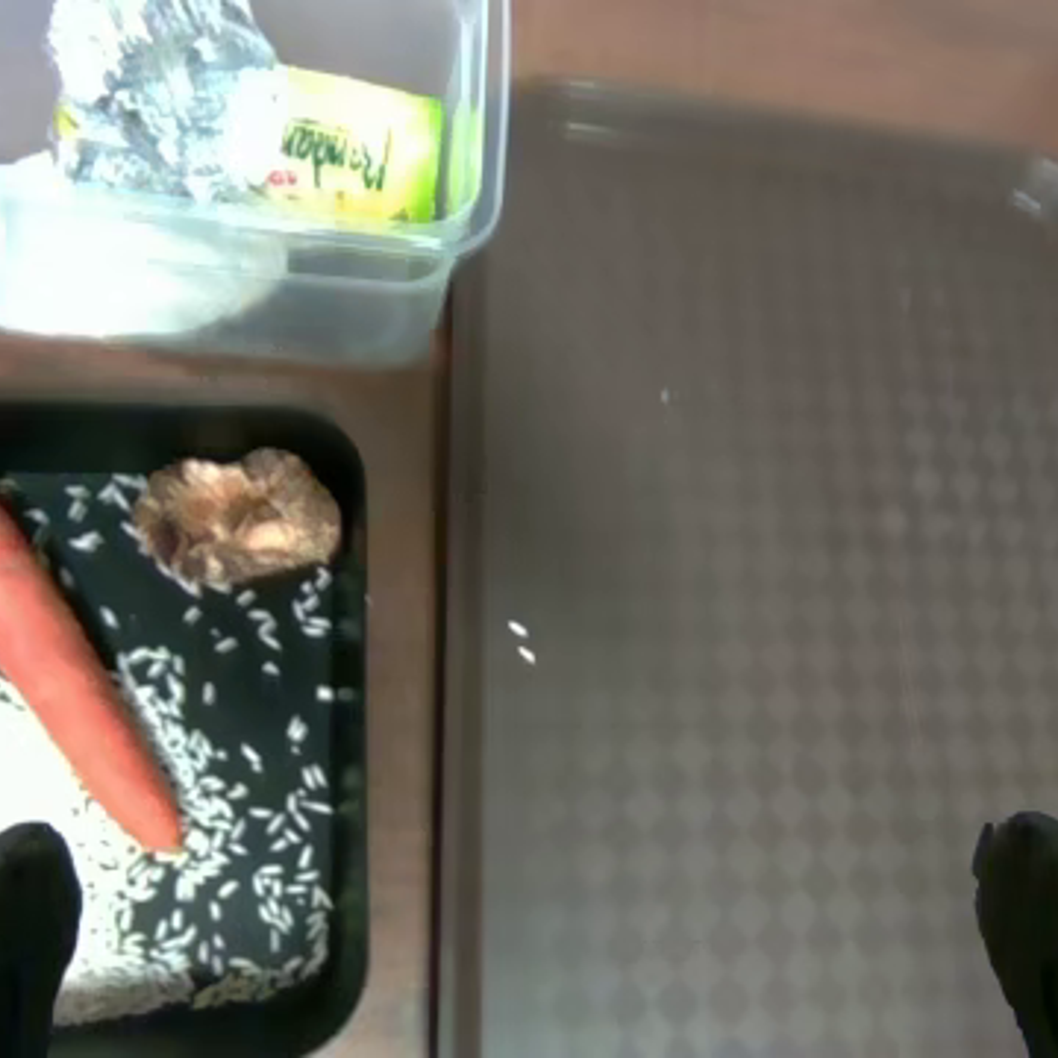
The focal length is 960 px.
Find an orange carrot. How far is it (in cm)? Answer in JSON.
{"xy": [39, 653], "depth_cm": 27.9}
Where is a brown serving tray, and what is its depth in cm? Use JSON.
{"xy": [818, 530], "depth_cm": 36.7}
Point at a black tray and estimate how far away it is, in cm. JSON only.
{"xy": [27, 430], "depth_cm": 30.0}
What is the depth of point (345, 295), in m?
0.299
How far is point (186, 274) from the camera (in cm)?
28.5
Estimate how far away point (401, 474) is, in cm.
34.0
